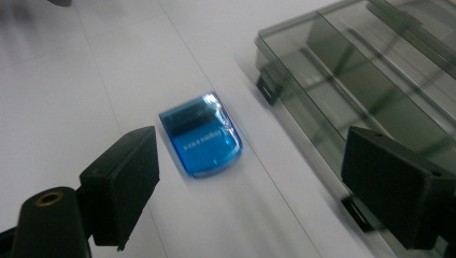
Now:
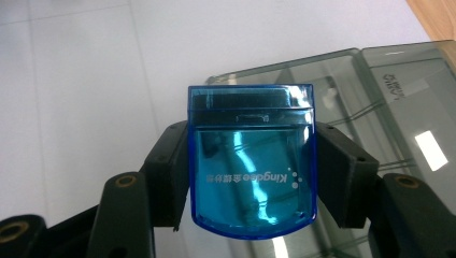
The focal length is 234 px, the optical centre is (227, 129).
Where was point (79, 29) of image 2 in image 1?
[129, 37]
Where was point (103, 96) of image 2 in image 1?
[164, 80]
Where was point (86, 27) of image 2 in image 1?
[135, 35]
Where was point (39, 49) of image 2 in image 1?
[100, 58]
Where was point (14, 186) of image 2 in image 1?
hidden
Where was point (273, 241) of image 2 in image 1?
hidden
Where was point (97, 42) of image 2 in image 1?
[147, 43]
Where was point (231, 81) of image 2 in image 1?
[276, 36]
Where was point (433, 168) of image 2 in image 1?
out of view
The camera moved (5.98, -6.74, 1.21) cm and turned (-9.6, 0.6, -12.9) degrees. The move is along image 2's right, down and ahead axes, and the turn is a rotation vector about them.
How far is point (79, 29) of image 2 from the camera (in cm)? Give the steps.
Match in image 1: (129, 37)
Lens distortion: small
Without the rotation = (129, 37) rotated by (9.6, -0.6, 12.9) degrees = (147, -35)
Disparity in x = 147 - 79 = 68 px
Pixels from centre = 147 - 227 = -80 px
Depth = (focal length * move right - pixels from centre * move ahead) / disparity = (234 * 5.98 - (-80) * 1.21) / 68 = (1399.32 - (-96.8)) / 68 = 1496.12 / 68 = 22.0 cm
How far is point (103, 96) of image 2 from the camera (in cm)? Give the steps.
Match in image 1: (164, 80)
Lens distortion: small
Without the rotation = (164, 80) rotated by (9.6, -0.6, 12.9) degrees = (176, 23)
Disparity in x = 176 - 103 = 73 px
Pixels from centre = 176 - 227 = -51 px
Depth = (focal length * move right - pixels from centre * move ahead) / disparity = (234 * 5.98 - (-51) * 1.21) / 73 = (1399.32 - (-61.71)) / 73 = 1461.03 / 73 = 20.0 cm
